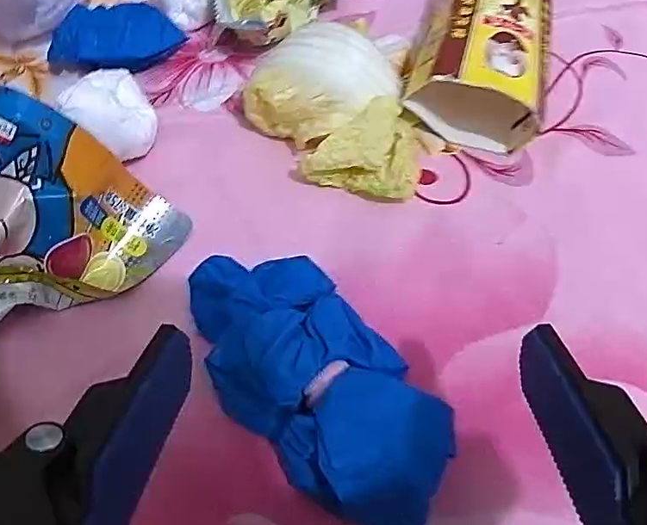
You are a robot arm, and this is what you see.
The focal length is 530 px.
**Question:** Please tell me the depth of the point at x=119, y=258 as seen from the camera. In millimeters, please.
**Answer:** approximately 175 millimeters

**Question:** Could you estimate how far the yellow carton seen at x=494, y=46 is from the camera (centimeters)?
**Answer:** approximately 21.0 centimeters

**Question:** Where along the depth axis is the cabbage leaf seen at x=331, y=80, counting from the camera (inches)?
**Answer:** approximately 8.3 inches

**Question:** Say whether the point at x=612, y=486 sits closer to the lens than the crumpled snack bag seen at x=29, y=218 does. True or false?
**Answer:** true

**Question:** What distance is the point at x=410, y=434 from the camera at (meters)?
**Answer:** approximately 0.132 meters

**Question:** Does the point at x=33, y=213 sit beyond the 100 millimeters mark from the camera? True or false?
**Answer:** true

